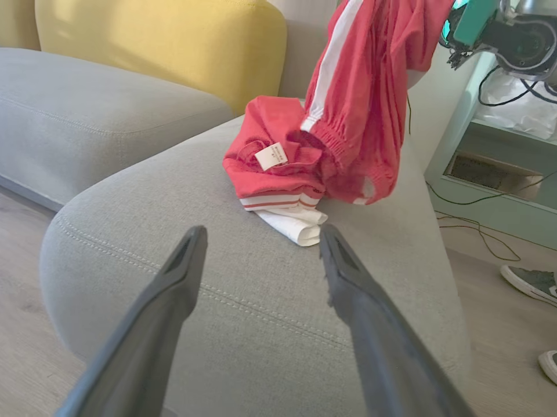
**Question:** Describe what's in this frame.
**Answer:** A gripper's two dark fingers point at a grey upholstered seat where a red and white garment is bunched up and partly held up by another robot arm, with a yellow cushion behind and a pale green shelf unit to the right.

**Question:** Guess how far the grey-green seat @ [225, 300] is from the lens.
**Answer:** 11.2 in or so.

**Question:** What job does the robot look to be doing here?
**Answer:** It seems to be picking up or sorting clothing on the sofa.

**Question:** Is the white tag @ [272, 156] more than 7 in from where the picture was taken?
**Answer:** Yes.

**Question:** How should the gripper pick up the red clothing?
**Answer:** Pinch a fabric fold, lift gently.

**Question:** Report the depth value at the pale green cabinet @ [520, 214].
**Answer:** About 46.4 in.

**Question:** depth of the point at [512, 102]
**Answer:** Estimated at 41.1 in.

